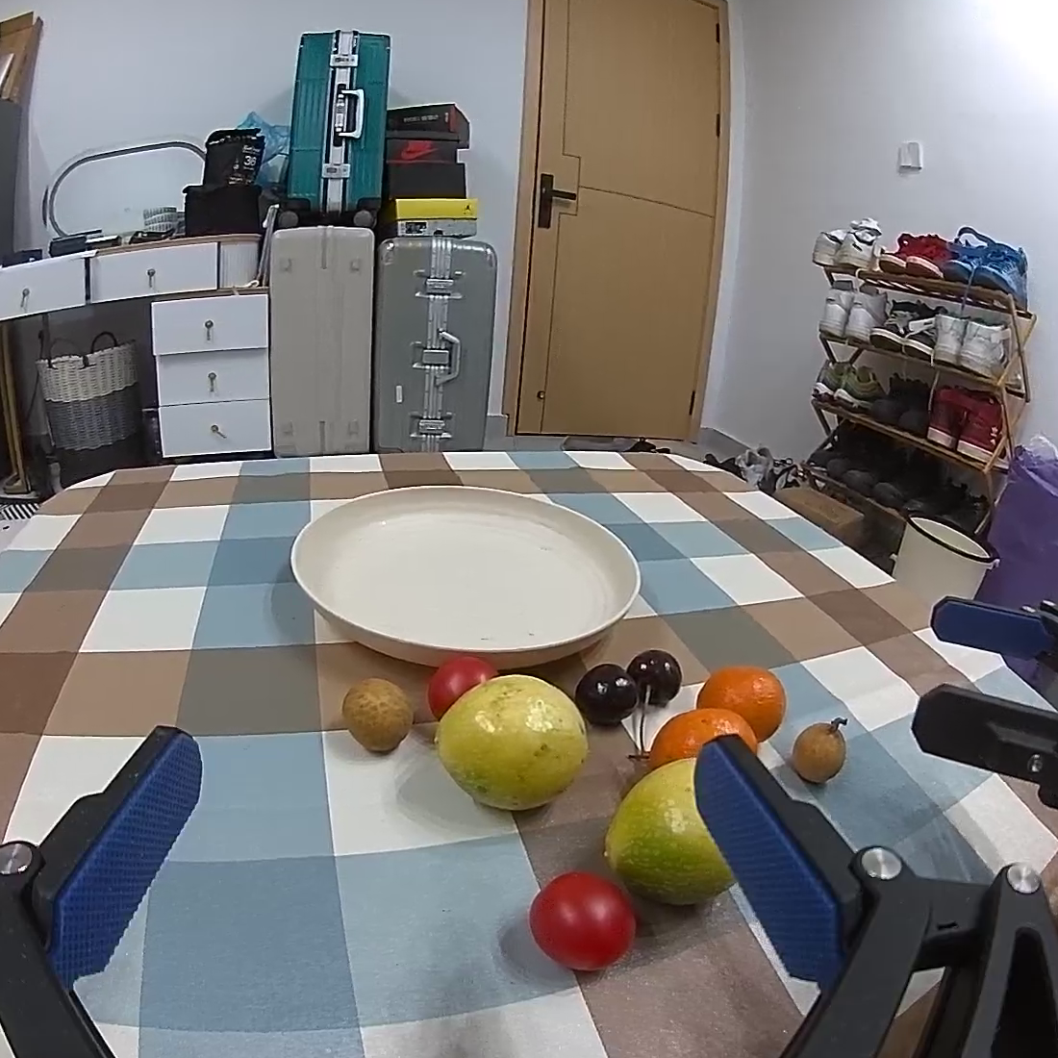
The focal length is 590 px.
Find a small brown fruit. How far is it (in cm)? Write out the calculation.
Location: (378, 716)
Opposite edges: (351, 687), (402, 738)
Size in pixels = √((402 - 351)² + (738 - 687)²) = 72 px
Actual size ≈ 3.4 cm
Distance from the camera = focal length · actual size / size in pixels = 590 · 3.4 / 72 = 27.9 cm
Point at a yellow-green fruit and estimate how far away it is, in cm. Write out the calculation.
Location: (512, 742)
Opposite edges: (465, 790), (563, 692)
Size in pixels = √((563 - 465)² + (790 - 692)²) = 139 px
Actual size ≈ 5.7 cm
Distance from the camera = focal length · actual size / size in pixels = 590 · 5.7 / 139 = 24.2 cm
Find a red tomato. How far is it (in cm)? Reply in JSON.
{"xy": [582, 916], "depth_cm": 16.7}
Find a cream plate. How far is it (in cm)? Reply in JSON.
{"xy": [426, 577], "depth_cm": 43.5}
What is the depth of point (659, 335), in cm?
275.4
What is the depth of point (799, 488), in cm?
200.7
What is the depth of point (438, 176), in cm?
191.7
